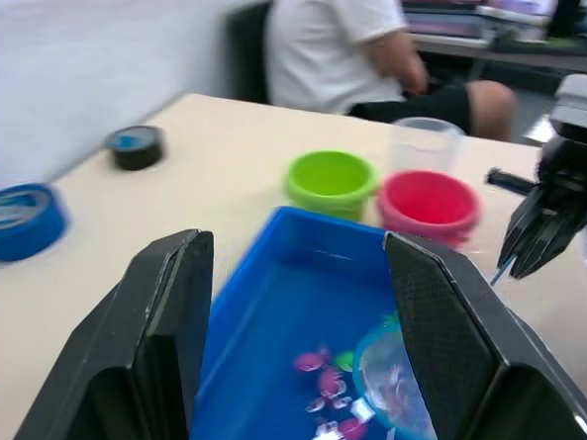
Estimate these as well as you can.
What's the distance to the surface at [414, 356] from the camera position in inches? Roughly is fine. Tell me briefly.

Depth: 3 in.

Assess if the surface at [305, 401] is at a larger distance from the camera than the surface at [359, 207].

no

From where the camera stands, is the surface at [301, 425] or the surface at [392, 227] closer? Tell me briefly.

the surface at [301, 425]

